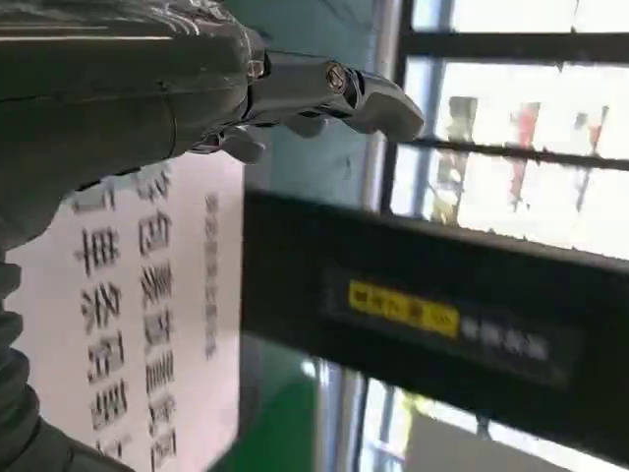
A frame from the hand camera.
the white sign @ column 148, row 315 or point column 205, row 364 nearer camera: white sign @ column 148, row 315
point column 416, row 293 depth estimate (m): 0.336
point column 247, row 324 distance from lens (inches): 16.9
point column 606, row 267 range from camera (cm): 27.0
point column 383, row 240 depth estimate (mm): 340
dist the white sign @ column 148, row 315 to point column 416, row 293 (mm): 209
